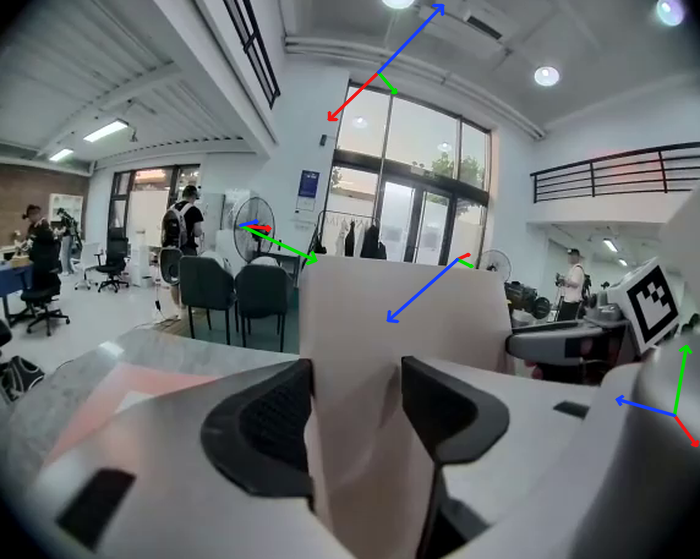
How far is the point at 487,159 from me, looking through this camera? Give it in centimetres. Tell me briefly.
Looks like 318 cm.
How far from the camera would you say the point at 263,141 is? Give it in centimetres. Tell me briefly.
The depth is 218 cm.
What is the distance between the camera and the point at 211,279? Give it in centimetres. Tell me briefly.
114 cm or so.
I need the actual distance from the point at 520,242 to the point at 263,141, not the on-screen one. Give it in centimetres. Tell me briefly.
That's roughly 555 cm.
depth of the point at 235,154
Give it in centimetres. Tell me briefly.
Roughly 249 cm from the viewpoint.
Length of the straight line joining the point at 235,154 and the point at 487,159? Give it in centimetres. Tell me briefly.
Roughly 525 cm.
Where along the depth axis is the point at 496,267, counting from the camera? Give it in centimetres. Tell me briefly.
Around 311 cm.
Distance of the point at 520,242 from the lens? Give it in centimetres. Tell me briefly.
335 cm from the camera.
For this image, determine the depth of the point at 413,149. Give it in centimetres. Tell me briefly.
That's 304 cm.
